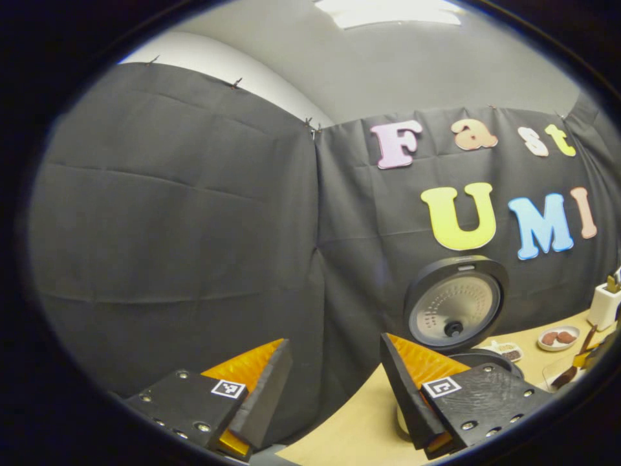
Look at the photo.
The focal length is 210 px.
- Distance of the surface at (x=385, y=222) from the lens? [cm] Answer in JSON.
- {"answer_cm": 93.5}
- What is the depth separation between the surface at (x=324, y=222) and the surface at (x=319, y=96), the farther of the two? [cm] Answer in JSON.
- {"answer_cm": 127.8}
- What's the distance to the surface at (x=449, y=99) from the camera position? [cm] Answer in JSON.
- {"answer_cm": 181.5}
